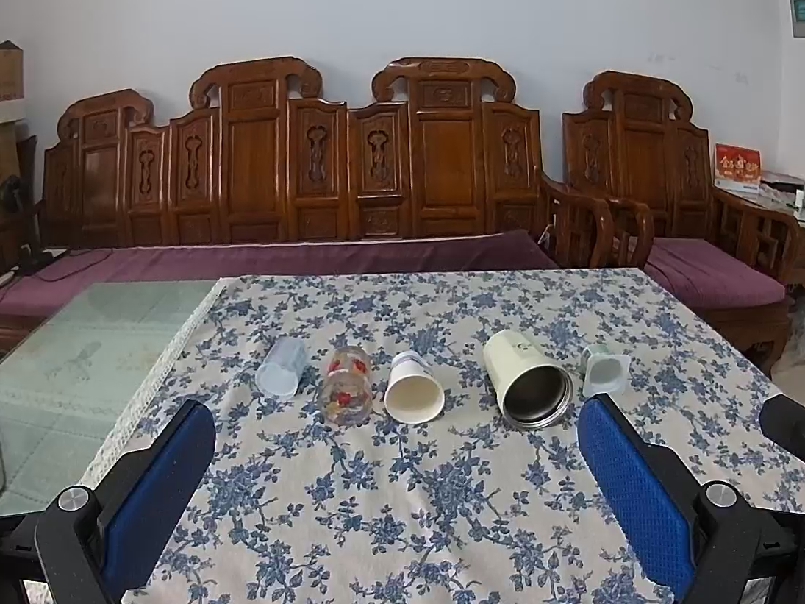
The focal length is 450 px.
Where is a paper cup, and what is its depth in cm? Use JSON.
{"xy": [414, 388], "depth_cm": 53.5}
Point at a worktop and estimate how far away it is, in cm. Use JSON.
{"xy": [104, 349], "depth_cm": 68.9}
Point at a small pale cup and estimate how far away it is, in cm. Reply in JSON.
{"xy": [605, 371], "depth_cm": 56.5}
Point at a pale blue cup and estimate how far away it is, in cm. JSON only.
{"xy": [281, 368], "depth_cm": 57.1}
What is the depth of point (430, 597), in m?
0.314
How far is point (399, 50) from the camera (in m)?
1.530
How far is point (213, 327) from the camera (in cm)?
76.7
